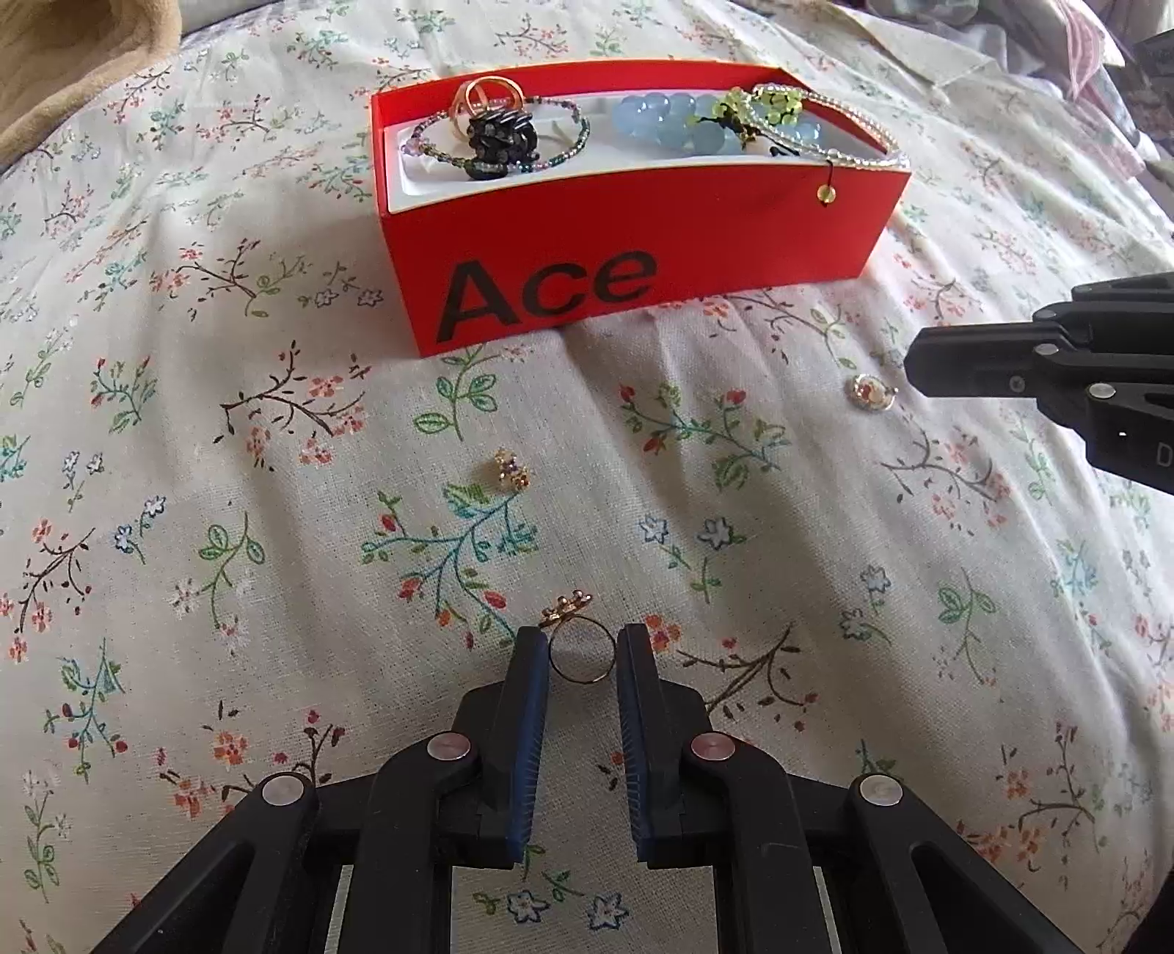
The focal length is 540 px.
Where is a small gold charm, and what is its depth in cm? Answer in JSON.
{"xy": [511, 472], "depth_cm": 14.8}
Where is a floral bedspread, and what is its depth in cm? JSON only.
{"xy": [266, 555], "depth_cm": 13.2}
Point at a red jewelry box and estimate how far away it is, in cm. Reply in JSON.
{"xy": [527, 253], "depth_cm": 14.1}
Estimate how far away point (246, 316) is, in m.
0.165
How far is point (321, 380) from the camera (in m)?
0.157
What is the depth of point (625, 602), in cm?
13.6
